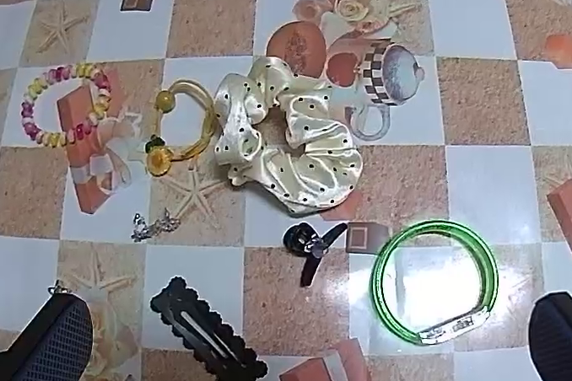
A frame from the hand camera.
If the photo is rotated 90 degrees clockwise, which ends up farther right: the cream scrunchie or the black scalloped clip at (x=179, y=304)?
the cream scrunchie
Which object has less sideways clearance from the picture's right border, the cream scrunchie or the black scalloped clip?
the cream scrunchie
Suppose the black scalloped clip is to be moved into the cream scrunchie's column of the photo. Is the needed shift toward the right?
yes
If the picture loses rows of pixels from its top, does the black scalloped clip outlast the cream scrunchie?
yes
